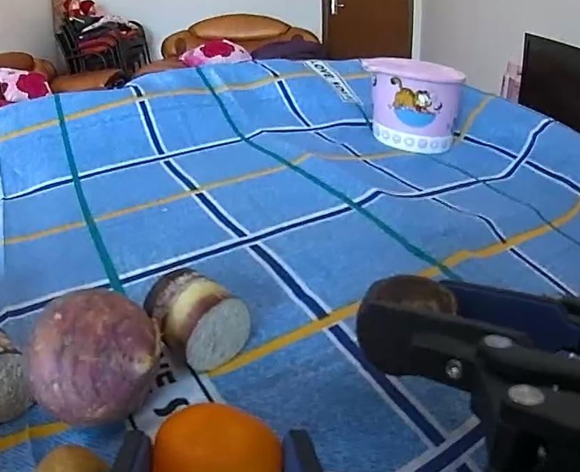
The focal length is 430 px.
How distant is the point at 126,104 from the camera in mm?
380

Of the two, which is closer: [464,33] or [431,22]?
[464,33]

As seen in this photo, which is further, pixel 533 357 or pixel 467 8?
pixel 467 8

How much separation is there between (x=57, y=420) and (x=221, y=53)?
3.465 metres

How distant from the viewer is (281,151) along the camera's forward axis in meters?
0.365

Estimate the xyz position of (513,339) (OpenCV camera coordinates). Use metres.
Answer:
(0.054, 0.021, 0.091)

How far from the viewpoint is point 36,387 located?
11.4cm

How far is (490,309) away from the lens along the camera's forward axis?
0.453ft

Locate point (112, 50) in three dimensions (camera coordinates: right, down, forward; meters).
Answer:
(-1.459, -1.731, 3.359)

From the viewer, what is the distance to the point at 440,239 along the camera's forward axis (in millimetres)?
252

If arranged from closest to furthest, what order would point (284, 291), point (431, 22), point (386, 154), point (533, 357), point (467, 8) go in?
point (533, 357), point (284, 291), point (386, 154), point (467, 8), point (431, 22)

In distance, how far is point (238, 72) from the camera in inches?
17.87

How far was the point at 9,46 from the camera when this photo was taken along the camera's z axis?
9.299 ft

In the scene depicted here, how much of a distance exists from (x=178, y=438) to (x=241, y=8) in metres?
4.314

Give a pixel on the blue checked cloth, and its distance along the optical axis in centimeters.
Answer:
(300, 219), 26.6 centimeters

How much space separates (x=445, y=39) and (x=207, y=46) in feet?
6.838

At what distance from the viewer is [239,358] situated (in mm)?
168

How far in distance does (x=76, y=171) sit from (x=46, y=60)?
147.55 inches
